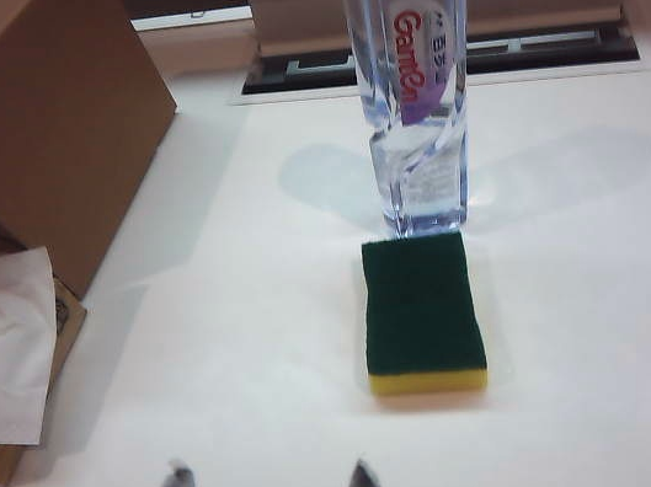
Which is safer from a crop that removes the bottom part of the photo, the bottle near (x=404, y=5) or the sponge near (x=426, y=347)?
the bottle
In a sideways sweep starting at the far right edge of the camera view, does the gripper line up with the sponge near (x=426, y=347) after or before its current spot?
before
